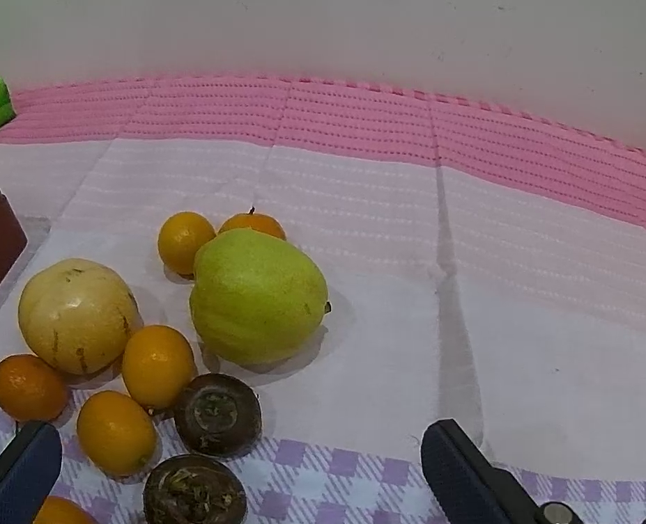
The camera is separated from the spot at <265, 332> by eighteen centimetres.
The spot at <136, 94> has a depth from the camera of forty-three centimetres.
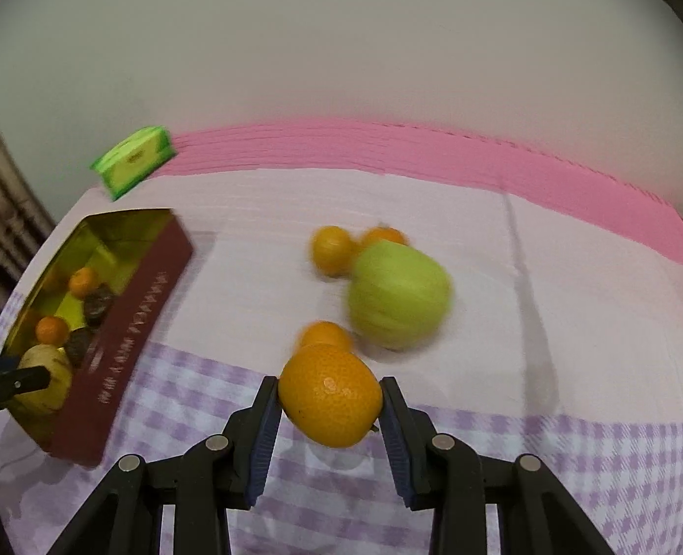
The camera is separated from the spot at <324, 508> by thirteen centimetres.
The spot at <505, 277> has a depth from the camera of twenty-three centimetres.
